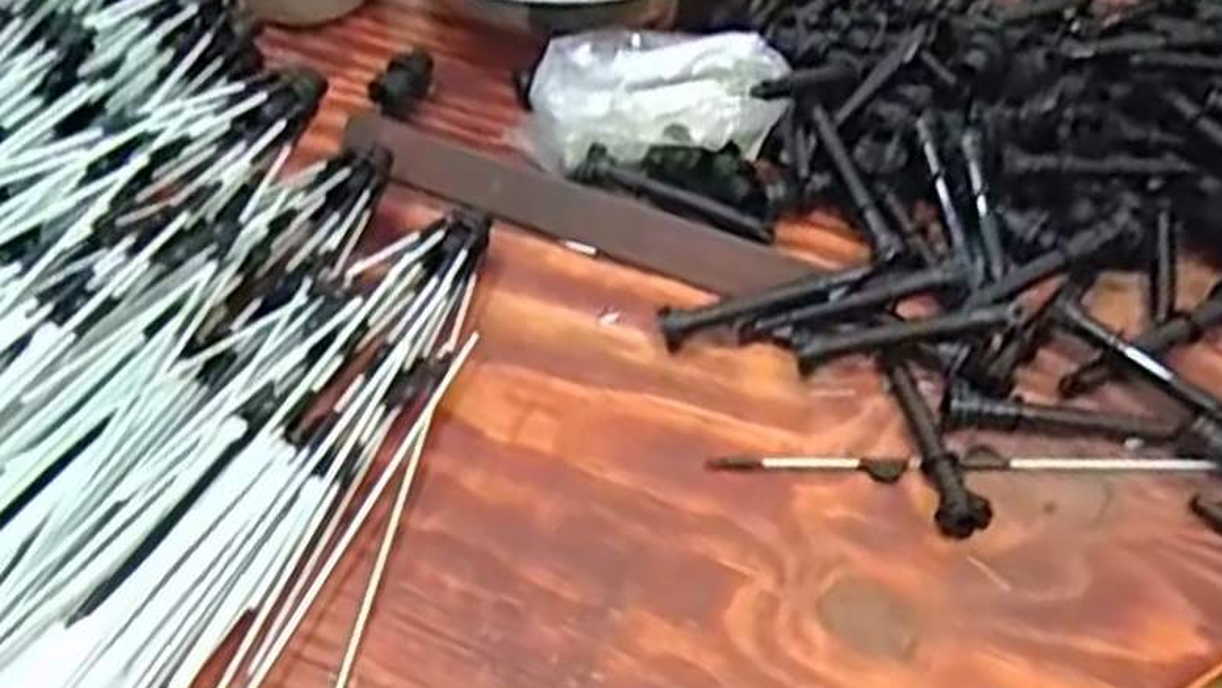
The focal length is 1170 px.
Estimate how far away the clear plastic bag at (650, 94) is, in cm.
57.0
